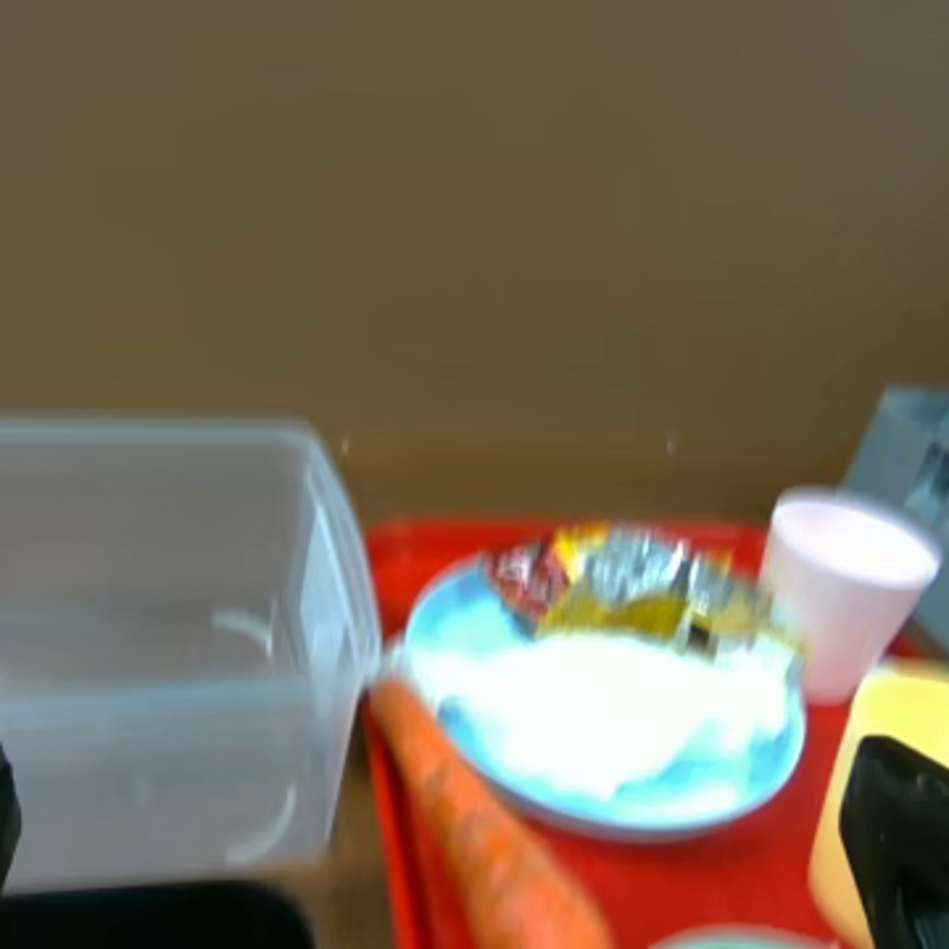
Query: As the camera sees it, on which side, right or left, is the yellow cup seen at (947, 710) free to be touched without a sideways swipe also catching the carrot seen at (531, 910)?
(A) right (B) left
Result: (A) right
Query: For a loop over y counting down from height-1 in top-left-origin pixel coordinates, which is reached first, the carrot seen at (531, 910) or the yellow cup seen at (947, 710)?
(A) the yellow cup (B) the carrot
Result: (B) the carrot
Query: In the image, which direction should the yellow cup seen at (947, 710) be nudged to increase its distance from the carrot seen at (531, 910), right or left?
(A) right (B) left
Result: (A) right
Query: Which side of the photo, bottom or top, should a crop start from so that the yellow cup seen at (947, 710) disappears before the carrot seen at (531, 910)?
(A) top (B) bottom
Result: (A) top
